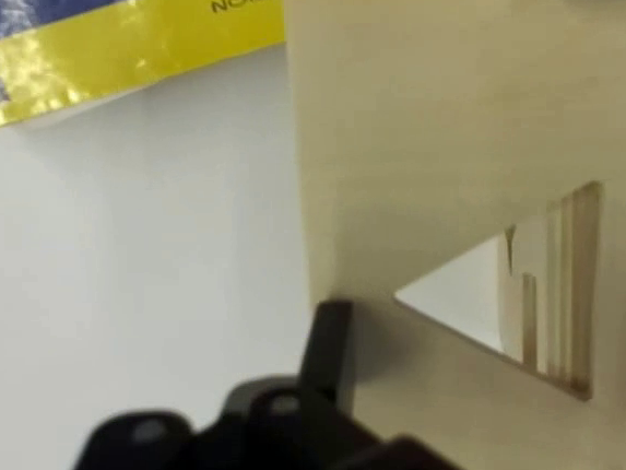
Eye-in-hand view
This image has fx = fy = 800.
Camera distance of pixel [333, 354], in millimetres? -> I'd say 135 mm.
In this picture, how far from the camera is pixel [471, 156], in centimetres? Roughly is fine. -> Looks like 15 cm.
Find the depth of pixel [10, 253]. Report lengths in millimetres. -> 323 mm from the camera.
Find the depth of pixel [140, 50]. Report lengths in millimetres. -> Roughly 243 mm from the viewpoint.
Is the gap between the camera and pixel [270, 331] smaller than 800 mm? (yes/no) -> yes
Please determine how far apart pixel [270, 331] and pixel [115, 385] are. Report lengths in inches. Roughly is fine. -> Somewhere around 3 in.
